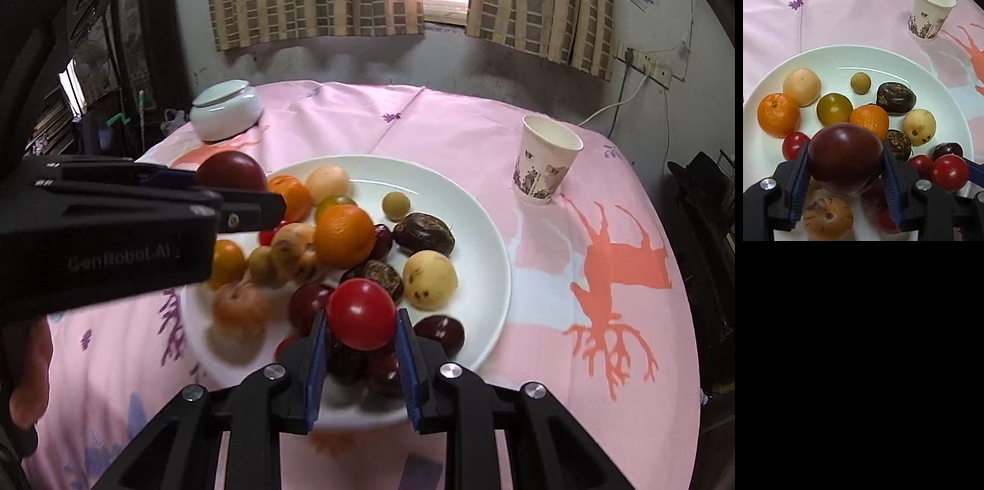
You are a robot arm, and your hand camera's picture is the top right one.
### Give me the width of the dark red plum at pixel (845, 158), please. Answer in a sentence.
Width-wise, the dark red plum at pixel (845, 158) comes in at 3.7cm.

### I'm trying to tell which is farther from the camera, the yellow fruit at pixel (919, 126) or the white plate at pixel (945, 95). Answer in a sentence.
Of the yellow fruit at pixel (919, 126) and the white plate at pixel (945, 95), the one farther from the camera is the white plate.

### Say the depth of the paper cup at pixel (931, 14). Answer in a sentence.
The paper cup at pixel (931, 14) lies at roughly 28.3cm from the camera.

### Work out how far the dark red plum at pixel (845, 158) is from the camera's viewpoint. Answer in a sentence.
The range from the camera to the dark red plum at pixel (845, 158) is 9.3cm.

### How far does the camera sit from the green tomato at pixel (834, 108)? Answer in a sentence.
Looking through the camera, the green tomato at pixel (834, 108) is about 21.1cm away.

